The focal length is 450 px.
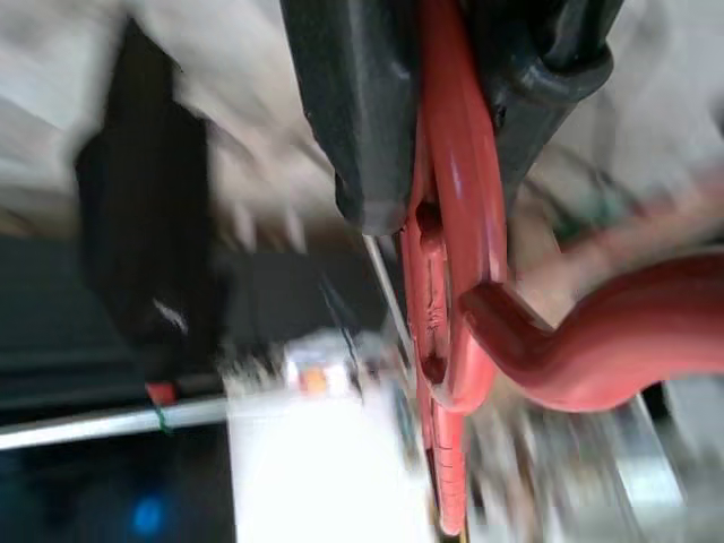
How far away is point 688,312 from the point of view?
48 millimetres

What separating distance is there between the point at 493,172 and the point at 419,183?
13mm

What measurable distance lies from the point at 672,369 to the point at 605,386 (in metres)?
0.011

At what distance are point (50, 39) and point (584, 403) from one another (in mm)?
1162

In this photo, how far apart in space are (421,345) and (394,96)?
0.202 ft

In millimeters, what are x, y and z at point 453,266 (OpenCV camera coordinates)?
(13, -2, 66)

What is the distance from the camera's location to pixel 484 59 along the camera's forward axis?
5.8cm

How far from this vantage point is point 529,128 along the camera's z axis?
0.063 metres

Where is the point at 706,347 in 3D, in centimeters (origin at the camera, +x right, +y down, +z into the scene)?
(3.7, 0.7, 4.8)

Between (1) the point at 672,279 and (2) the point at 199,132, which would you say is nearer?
(1) the point at 672,279

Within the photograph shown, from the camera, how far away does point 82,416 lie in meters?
0.680

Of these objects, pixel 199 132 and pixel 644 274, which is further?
pixel 199 132

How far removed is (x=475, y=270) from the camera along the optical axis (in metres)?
0.064

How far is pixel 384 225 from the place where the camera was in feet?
0.284

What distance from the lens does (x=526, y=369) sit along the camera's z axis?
68mm

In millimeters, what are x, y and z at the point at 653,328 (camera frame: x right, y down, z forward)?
(33, 6, 51)

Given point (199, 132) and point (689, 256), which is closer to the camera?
point (689, 256)

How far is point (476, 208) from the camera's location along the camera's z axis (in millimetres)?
61

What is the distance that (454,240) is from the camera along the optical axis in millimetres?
64
